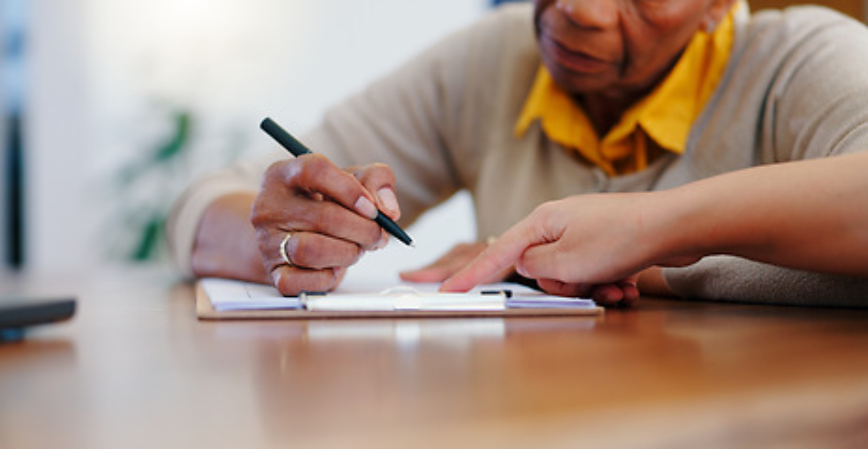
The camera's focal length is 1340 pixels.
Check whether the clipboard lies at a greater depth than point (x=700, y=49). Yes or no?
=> no
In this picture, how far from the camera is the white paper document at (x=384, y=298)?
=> 29.2 inches
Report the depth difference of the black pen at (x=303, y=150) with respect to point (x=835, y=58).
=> -5.3 inches
